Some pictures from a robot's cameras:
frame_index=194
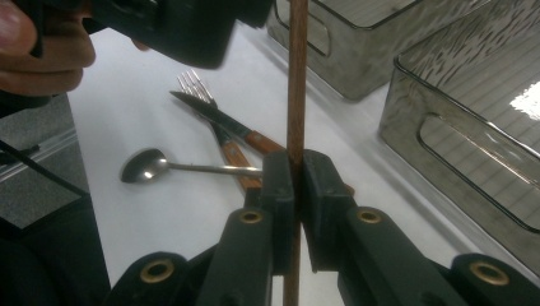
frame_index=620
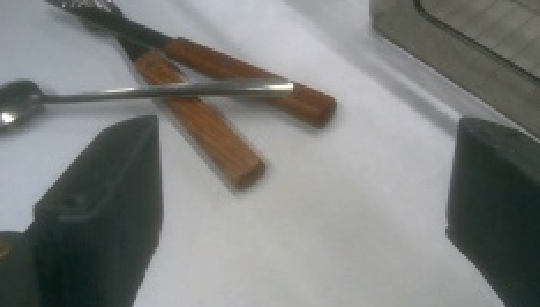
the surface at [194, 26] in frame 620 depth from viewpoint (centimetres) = 28.9
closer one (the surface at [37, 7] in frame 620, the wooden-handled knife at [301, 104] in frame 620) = wooden-handled knife at [301, 104] in frame 620
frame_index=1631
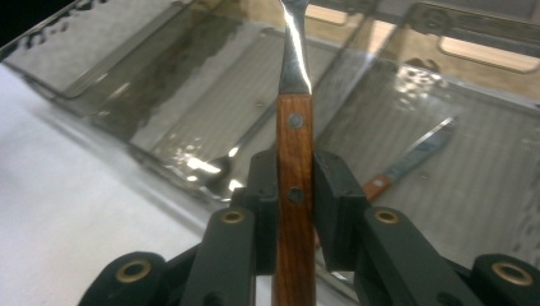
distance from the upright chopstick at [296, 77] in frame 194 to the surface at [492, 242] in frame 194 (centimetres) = 18.6
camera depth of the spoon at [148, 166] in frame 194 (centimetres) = 24.0
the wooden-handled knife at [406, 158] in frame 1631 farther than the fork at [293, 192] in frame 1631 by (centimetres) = 17.2
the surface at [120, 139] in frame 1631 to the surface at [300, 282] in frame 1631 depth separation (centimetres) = 23.0
